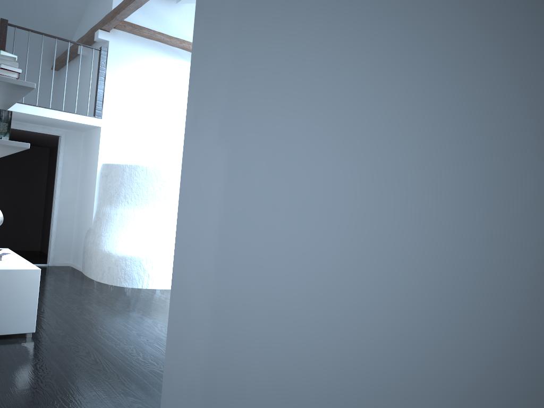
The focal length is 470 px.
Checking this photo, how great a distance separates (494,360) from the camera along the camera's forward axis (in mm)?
390

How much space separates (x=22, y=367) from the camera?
9.40ft

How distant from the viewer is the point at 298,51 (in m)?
0.63

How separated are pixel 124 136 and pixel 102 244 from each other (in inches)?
66.6

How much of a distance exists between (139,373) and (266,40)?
2.70 m

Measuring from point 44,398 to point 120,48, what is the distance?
561 cm

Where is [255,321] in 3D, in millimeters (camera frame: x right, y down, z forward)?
(-22, 162, 653)

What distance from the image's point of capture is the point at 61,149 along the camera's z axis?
726 centimetres

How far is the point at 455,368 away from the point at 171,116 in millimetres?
7365

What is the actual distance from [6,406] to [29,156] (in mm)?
7658

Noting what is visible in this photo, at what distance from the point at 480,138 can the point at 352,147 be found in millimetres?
152

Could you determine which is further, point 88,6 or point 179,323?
point 88,6

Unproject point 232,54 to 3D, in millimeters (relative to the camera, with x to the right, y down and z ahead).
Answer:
(-63, -240, 758)

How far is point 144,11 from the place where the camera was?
7.08 meters

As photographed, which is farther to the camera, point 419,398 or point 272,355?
point 272,355

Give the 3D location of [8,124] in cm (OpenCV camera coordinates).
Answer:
(-192, -58, 343)

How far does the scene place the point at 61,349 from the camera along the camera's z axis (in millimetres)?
3258

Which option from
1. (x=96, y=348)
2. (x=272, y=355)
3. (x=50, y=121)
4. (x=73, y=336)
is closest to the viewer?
(x=272, y=355)

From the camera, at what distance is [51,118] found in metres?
6.41

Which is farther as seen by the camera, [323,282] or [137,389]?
[137,389]

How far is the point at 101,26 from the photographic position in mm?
6644

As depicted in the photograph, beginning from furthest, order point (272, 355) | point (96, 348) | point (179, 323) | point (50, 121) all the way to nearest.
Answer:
1. point (50, 121)
2. point (96, 348)
3. point (179, 323)
4. point (272, 355)

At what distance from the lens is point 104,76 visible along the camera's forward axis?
680 cm
